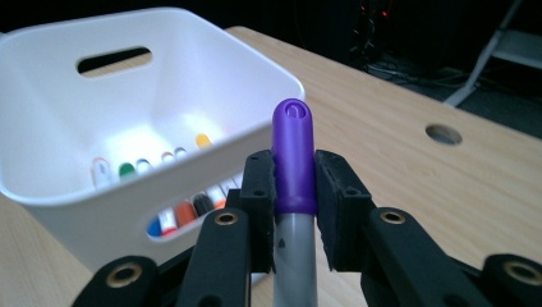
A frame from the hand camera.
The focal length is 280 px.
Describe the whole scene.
A black gripper holds a marker with a purple cap and a grey body above a light wood-coloured table. To the left is a white bin with cut-out handles and several colourful markers inside. The background is dark, with some cables and a small red light.
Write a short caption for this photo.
A robot gripper holds a purple-capped marker beside a white bin on a wooden table.
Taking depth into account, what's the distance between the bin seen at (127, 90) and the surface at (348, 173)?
345 mm or so.
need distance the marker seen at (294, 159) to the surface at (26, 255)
They're about 299 mm apart.
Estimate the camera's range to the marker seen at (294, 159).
Somewhere near 93 mm.
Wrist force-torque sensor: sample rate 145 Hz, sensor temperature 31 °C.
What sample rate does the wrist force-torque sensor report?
145 Hz
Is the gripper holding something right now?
Yes, it is.
